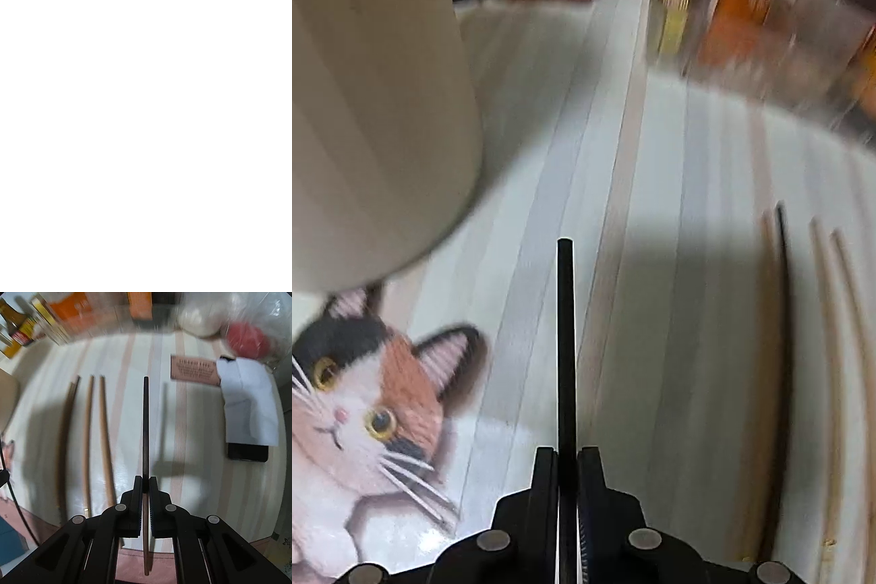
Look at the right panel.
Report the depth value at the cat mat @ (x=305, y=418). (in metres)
0.162 metres

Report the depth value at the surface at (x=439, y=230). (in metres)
0.193 metres

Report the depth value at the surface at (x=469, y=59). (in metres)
0.256 metres

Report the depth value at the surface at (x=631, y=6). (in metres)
0.298 metres

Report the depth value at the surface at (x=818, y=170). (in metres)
0.242 metres

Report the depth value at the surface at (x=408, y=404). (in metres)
0.170 metres

